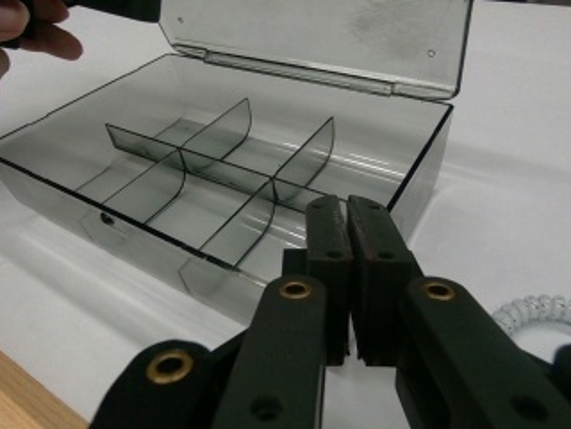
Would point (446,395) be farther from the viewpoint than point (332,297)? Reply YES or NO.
NO.

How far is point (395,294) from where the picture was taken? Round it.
7 cm.

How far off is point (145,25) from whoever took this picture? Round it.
45 cm.

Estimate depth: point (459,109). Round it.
25 cm.

